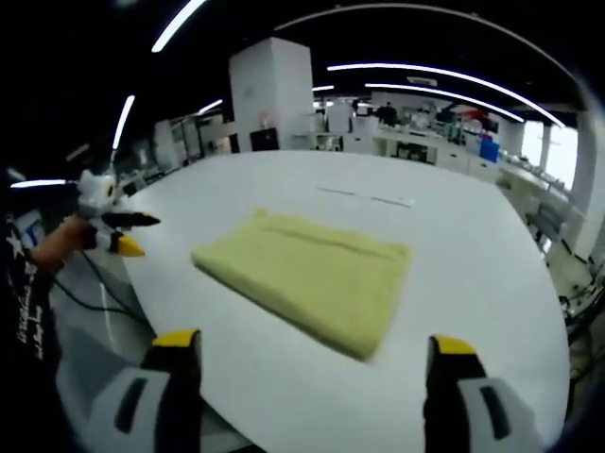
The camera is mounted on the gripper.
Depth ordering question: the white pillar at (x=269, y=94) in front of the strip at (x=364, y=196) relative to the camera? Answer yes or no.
no
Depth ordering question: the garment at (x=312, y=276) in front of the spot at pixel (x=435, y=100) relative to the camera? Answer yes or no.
yes
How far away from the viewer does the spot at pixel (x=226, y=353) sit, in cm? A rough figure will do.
roughly 20 centimetres
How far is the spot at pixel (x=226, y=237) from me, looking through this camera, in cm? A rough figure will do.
roughly 41 centimetres
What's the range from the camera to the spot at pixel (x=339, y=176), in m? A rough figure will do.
roughly 0.69 metres
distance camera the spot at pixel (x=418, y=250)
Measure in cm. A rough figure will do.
roughly 33 centimetres
